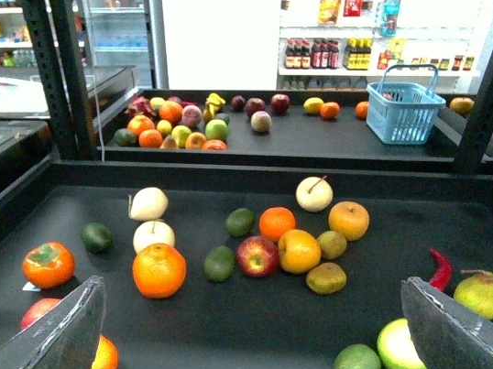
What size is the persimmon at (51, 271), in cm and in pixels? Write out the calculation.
Actual span ≈ 8.1 cm
Edge pixels: (39, 247), (58, 285)
Span in pixels = √((58 - 39)² + (285 - 247)²) = 42 px
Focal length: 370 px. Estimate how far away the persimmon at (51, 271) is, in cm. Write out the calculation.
Distance = focal length · actual span / span in pixels = 370 · 8.1 / 42 = 71.4 cm
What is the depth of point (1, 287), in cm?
69.2
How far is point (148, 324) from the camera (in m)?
0.613
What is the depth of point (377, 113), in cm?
129.0
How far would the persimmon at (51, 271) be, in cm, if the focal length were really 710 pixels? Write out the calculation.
Distance = focal length · actual span / span in pixels = 710 · 8.1 / 42 = 136.9 cm
